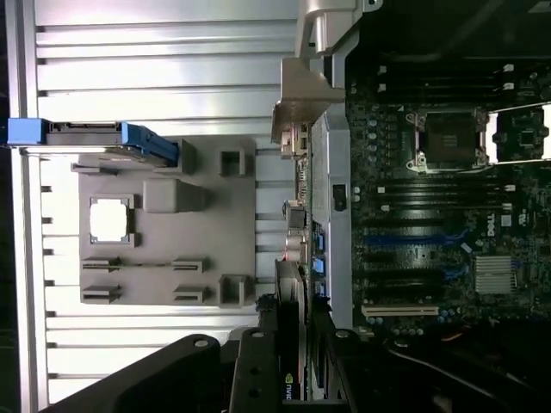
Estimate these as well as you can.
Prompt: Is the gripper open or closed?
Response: closed on an object

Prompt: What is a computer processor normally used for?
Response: running a computer's programs

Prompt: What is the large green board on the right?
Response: a computer motherboard

Prompt: In this picture, how far from the camera is the gpu at pixel (294, 318)?
Response: 5.5 inches.

Prompt: So how far is the gpu at pixel (294, 318) from the surface at (330, 369)?
Response: 1.6 inches.

